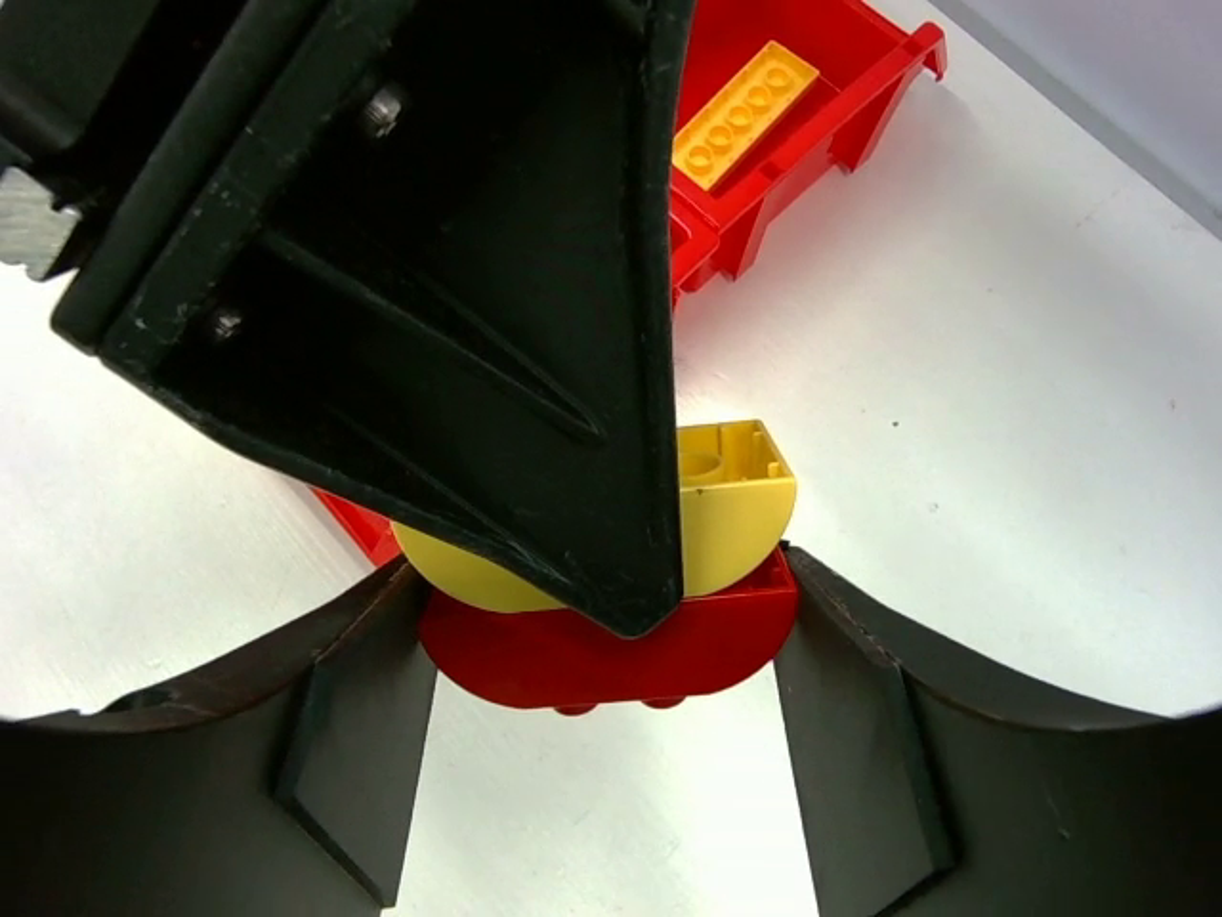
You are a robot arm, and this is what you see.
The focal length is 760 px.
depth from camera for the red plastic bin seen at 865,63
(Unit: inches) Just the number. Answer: 14.5
